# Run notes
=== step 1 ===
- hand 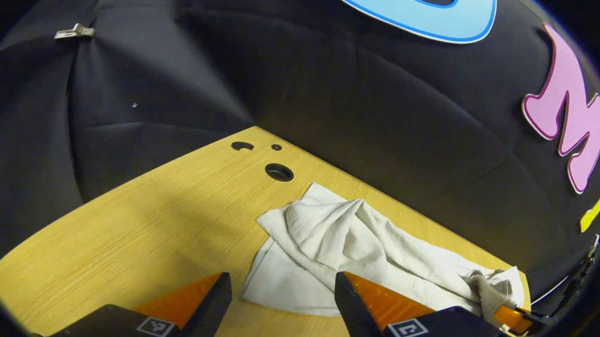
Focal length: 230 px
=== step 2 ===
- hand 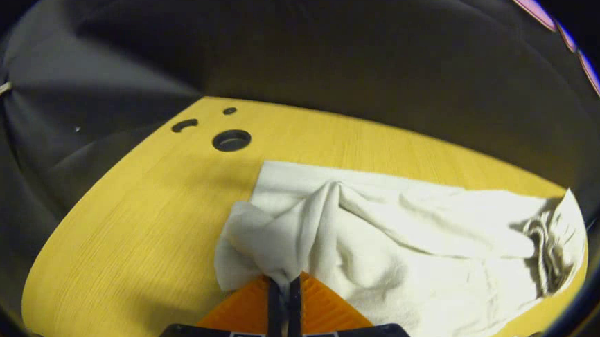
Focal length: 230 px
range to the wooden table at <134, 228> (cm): 16.0
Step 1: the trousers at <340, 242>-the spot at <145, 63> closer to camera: trousers at <340, 242>
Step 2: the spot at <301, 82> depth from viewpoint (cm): 30.3
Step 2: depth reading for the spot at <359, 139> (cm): 30.7
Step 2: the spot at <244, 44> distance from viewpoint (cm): 25.4
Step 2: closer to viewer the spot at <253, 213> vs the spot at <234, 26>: spot at <253, 213>
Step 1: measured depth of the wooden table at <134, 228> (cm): 18.5
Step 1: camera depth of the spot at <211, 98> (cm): 44.4
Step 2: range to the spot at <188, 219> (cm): 17.9
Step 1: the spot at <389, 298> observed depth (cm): 9.3
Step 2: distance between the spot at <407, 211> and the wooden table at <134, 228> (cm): 26.4
